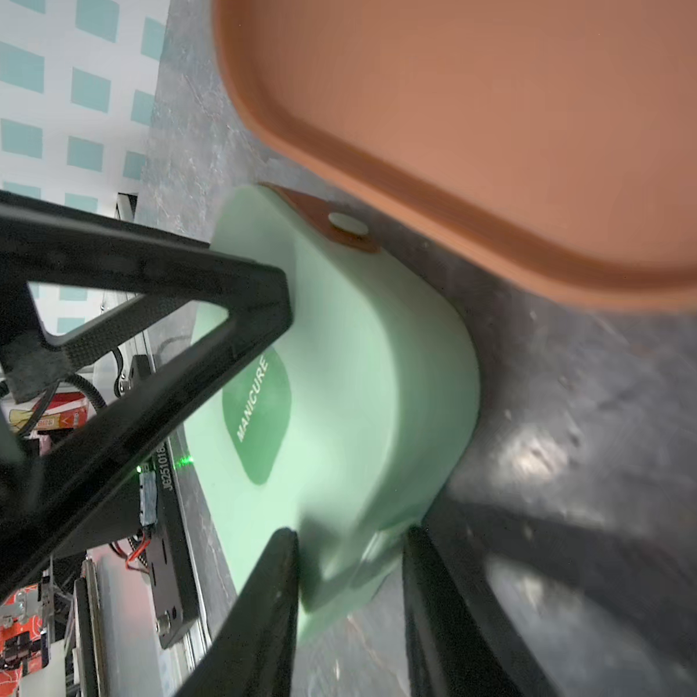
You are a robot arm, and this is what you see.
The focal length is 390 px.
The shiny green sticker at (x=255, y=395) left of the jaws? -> Yes.
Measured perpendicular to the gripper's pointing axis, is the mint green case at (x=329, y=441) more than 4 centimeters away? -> No.
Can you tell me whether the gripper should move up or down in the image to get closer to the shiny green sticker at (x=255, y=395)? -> Up.
